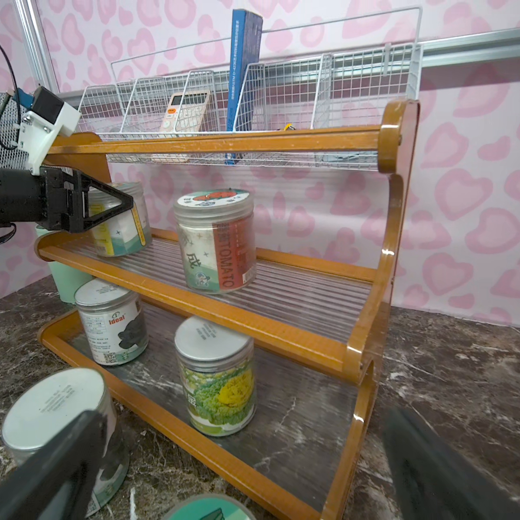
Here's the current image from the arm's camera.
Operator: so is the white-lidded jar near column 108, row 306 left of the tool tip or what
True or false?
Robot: True.
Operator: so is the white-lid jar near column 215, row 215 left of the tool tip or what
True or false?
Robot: True.
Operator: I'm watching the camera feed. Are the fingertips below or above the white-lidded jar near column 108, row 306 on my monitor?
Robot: In the 2D image, the fingertips are below the white-lidded jar near column 108, row 306.
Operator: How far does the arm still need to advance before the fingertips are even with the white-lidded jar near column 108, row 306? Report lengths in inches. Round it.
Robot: Something like 10 in.
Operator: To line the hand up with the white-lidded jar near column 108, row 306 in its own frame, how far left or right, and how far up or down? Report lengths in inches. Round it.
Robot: It's 7 in to the left and 5 in down in the gripper's frame.
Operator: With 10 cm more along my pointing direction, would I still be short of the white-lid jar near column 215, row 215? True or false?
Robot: True.
